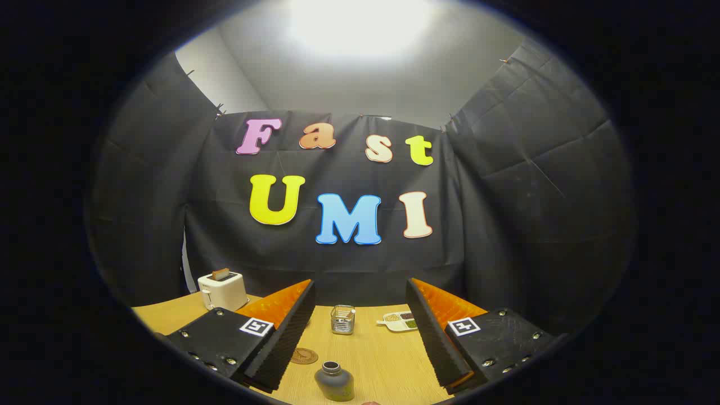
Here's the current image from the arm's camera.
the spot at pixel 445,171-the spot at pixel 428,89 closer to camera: The spot at pixel 445,171.
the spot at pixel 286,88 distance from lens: 1.76 m.
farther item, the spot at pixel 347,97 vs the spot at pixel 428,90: The spot at pixel 347,97.
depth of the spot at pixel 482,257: 0.68 m.
